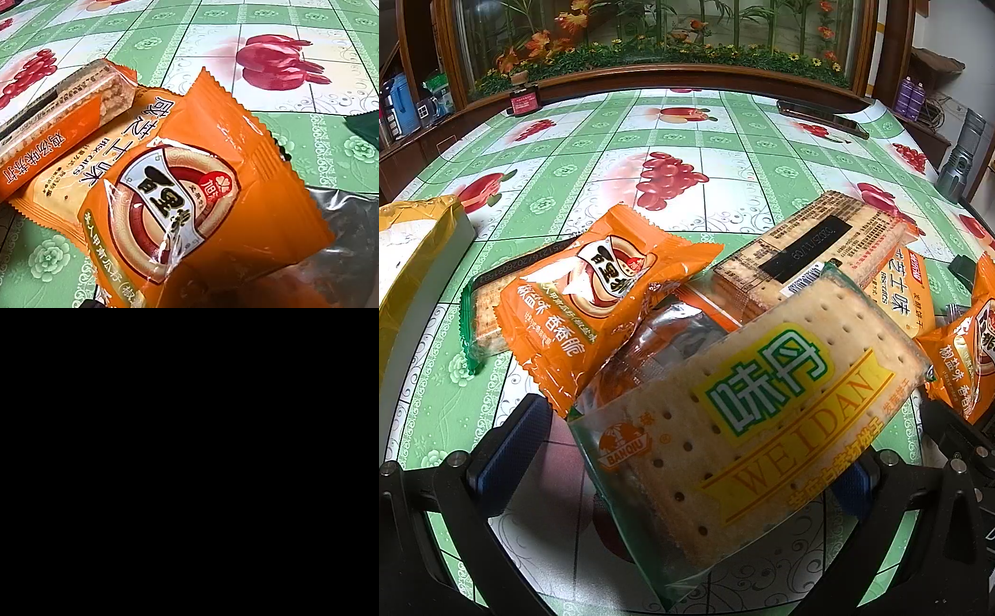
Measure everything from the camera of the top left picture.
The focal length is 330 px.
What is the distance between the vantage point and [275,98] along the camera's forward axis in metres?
0.192

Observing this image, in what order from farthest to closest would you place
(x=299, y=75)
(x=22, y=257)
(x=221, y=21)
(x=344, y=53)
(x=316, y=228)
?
(x=221, y=21)
(x=344, y=53)
(x=299, y=75)
(x=22, y=257)
(x=316, y=228)

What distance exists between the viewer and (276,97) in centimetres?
19.3

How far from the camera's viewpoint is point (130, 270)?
0.084 m

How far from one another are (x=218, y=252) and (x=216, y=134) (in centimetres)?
3.0

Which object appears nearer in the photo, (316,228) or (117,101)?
(316,228)

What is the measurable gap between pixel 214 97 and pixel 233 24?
0.724 feet

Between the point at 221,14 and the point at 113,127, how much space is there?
203 mm

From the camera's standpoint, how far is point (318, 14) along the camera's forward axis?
0.967ft

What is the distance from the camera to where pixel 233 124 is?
83mm

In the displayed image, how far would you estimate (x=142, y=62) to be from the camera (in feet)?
0.802

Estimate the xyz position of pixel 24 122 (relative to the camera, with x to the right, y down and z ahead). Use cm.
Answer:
(-8.4, -1.9, 15.2)

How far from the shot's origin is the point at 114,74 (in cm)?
14.4

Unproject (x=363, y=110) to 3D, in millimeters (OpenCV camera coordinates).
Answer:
(103, -29, 177)

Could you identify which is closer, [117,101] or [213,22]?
[117,101]

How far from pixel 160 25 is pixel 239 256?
10.77 inches

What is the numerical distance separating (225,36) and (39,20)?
0.302m

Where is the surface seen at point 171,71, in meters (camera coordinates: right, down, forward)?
(-0.013, -0.058, 0.227)

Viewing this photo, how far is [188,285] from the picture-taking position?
0.253 feet

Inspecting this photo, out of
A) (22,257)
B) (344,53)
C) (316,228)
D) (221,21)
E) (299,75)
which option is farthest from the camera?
(221,21)

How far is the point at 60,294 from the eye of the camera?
0.392ft
